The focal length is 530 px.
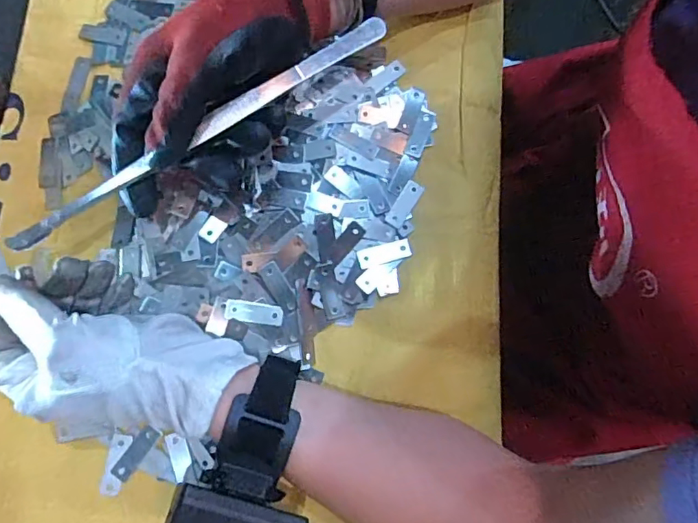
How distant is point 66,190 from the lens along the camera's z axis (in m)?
0.362

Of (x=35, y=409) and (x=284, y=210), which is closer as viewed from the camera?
(x=35, y=409)

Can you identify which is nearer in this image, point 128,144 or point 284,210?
point 128,144

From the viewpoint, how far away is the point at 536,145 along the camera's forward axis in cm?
48.7

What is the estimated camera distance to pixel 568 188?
0.460 meters

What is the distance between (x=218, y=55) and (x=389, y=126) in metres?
0.137

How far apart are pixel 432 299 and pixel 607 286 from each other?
10.2 centimetres

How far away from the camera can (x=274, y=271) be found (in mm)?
341

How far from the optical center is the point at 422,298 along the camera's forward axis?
33.9 cm

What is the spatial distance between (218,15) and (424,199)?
0.550 feet

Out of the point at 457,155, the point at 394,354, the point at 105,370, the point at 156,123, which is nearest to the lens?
the point at 105,370

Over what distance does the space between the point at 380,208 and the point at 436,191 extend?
0.040m

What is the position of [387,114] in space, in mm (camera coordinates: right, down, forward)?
(27, -103, 368)

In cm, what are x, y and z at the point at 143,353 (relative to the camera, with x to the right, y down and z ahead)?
(-10.0, 4.5, 25.6)

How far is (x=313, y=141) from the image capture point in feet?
1.173

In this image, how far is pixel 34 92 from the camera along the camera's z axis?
14.82 inches

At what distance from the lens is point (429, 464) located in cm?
26.8

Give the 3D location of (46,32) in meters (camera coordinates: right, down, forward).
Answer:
(-0.221, -0.167, 0.385)

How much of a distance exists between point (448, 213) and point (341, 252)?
2.98 inches

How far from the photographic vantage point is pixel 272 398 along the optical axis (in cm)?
26.8

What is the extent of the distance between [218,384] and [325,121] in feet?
0.634

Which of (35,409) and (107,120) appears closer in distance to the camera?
(35,409)

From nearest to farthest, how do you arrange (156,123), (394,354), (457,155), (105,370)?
(105,370) → (156,123) → (394,354) → (457,155)
